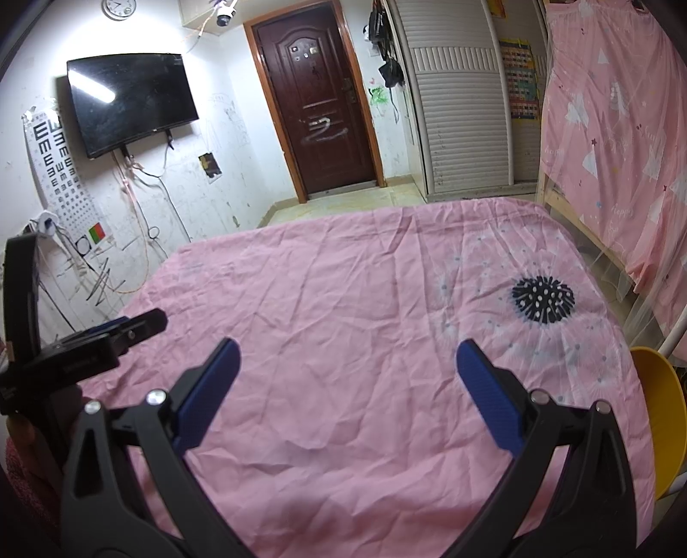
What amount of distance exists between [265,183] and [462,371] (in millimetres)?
2756

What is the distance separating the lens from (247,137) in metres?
2.219

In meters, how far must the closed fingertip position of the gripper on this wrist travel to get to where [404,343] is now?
0.053

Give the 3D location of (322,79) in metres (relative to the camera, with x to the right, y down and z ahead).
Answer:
(-0.236, -1.800, 2.000)

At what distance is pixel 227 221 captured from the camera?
1803 mm

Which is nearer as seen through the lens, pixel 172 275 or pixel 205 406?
pixel 205 406

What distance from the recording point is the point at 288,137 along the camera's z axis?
2.294 m

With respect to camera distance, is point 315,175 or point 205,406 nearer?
point 205,406

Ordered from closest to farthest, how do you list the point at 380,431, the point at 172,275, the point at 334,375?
the point at 380,431, the point at 334,375, the point at 172,275

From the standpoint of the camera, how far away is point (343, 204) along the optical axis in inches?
92.68

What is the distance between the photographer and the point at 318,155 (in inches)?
95.34

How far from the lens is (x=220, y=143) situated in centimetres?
175.5

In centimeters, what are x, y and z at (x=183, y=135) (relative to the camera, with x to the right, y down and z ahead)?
(-106.8, -87.8, 130.8)

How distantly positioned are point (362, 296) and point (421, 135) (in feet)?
6.002

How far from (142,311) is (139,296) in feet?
0.180

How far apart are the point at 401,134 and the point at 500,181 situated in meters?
0.992

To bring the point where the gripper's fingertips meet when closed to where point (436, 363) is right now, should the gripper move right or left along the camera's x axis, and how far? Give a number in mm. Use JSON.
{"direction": "right", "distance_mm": 52}

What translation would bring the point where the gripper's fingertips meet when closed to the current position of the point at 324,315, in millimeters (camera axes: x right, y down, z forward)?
(-19, -2, 76)

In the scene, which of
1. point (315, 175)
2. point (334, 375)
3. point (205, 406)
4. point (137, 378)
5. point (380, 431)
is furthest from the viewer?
point (315, 175)

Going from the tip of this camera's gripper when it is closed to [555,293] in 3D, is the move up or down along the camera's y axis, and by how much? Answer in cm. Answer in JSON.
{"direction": "up", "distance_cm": 1.9}

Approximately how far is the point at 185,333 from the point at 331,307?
15.3 centimetres

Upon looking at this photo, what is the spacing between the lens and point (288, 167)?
242.4 centimetres

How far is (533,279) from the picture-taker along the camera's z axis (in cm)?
17.3

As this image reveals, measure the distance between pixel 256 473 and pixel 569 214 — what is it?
1.633 metres

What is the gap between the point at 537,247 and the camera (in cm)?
20.0

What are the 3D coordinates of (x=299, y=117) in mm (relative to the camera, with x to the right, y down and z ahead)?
(-459, -1472, 2202)
